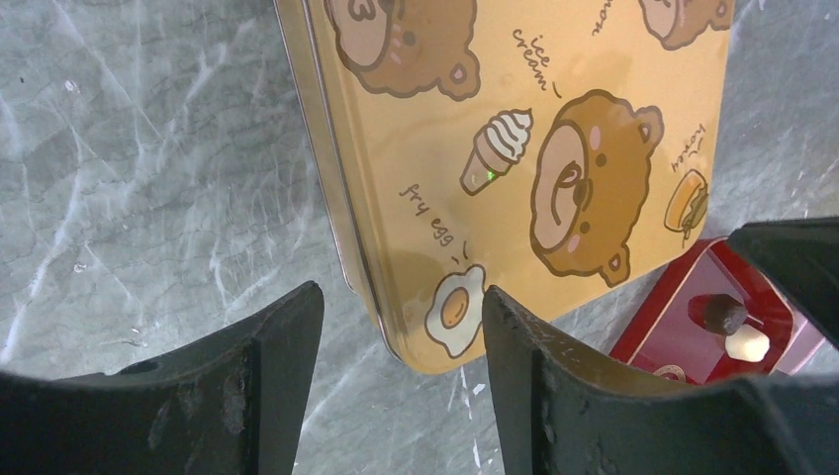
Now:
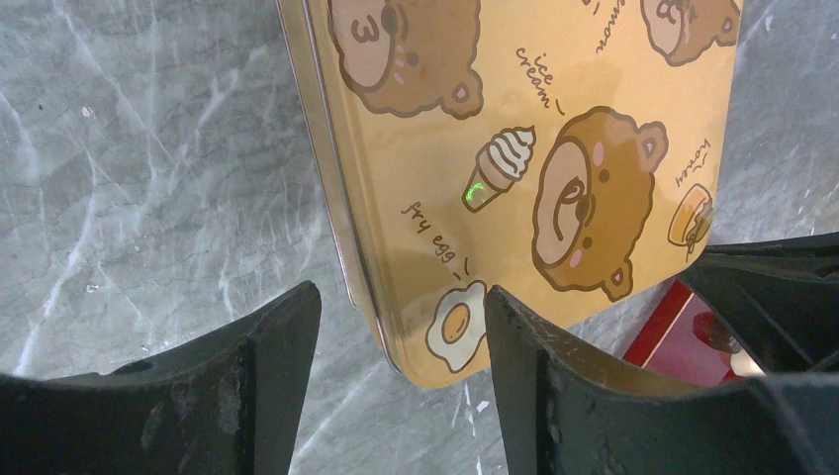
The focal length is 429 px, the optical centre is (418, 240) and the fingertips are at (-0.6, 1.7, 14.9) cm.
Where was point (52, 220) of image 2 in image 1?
[37, 197]
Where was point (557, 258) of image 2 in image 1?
[555, 243]
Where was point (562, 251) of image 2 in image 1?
[560, 236]
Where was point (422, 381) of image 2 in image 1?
[421, 367]
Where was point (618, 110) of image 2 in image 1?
[614, 93]
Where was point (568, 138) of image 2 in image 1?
[565, 121]
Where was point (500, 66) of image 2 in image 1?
[497, 48]
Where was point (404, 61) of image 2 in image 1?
[401, 41]
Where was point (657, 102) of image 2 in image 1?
[653, 86]
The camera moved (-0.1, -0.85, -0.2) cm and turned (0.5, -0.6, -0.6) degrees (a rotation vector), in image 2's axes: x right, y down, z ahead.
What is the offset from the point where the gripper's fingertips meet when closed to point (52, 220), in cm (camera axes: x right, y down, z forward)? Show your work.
In image 1: (37, 197)
Lens distortion: small
With the camera's turn undone = (37, 197) rotated by (-0.5, 0.6, 0.6) degrees = (46, 197)
Shift in y = 197 - 220 = -23 px
Pixels from centre = 197 - 240 = -43 px
Depth = (focal length · move down - pixels from centre · move ahead) / shift = (429 · (-0.85) - (-43) · (-0.2)) / (-23) = (-364.65 - 8.6) / (-23) = -373.25 / (-23) = 16.2 cm
Right of the camera ≈ -14.0 cm
Down from the camera ≈ -0.8 cm
From the fingertips = (right, down, depth) - fingertips = (-14.0, -0.8, 16.2) - (-0.6, 1.7, 14.9) = (-13.4, -2.5, 1.3) cm
Would closing now pinch that exact spot? no
